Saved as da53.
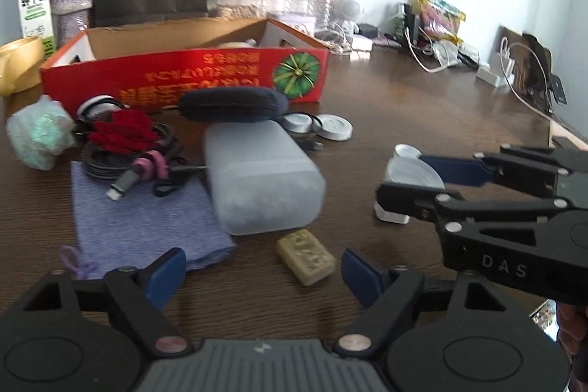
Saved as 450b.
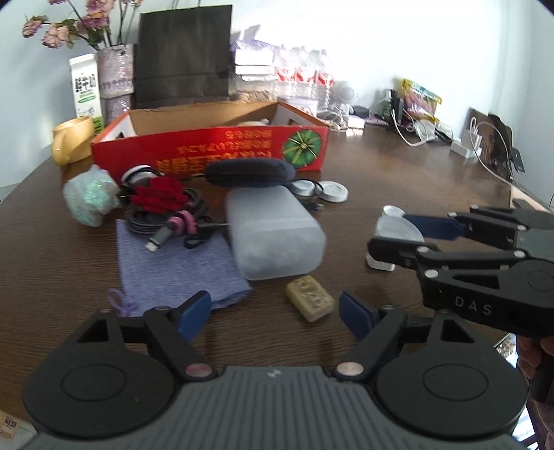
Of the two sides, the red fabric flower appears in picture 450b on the left.
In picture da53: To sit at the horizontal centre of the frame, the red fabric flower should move right.
